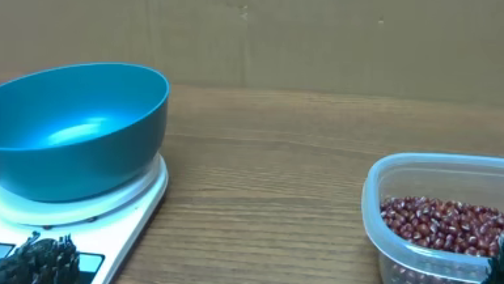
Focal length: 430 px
gripper has to go right for the scale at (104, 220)? Write 1 for yes and 0 for no. 0
you're the gripper. is the bowl at (60, 132) less than 60 cm from your fingertips? Write 1 for yes and 0 for no. 1
Could you estimate how far the scale is from the camera? Answer in cm. Round it. Roughly 34 cm.
